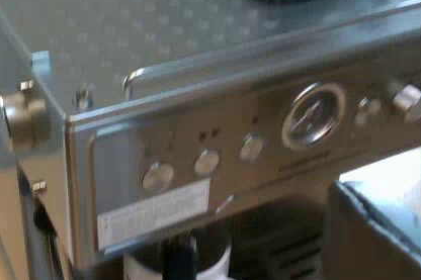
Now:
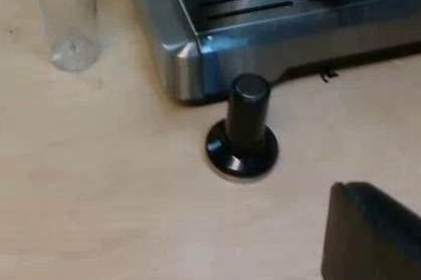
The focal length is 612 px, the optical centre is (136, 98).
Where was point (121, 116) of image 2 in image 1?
out of view
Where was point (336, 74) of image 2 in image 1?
out of view
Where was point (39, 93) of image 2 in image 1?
out of view
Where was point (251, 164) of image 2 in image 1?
out of view
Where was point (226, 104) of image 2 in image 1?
out of view
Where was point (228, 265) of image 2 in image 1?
out of view
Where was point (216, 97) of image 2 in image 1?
out of view
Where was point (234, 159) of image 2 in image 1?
out of view
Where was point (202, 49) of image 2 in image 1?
out of view
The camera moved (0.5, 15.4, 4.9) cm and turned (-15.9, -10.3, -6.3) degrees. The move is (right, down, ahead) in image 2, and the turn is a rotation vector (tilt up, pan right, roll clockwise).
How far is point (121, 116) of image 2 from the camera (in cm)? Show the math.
Same point in image 1: out of view, so can't triangulate
Estimated depth ≈ 44.7 cm
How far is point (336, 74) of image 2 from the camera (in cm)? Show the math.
Same point in image 1: out of view, so can't triangulate
Estimated depth ≈ 47.0 cm
